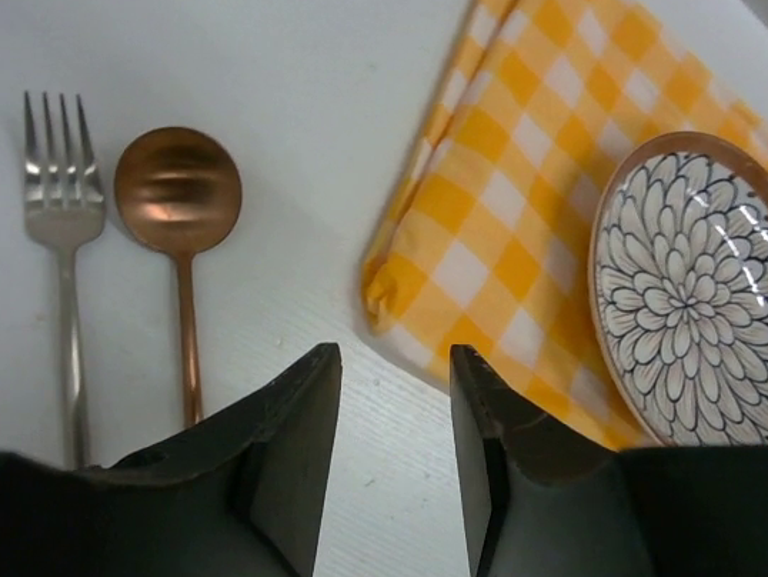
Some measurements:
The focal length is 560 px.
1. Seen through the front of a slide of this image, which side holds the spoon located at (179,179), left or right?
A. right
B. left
B. left
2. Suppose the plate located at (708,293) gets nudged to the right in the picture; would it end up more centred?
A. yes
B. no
B. no
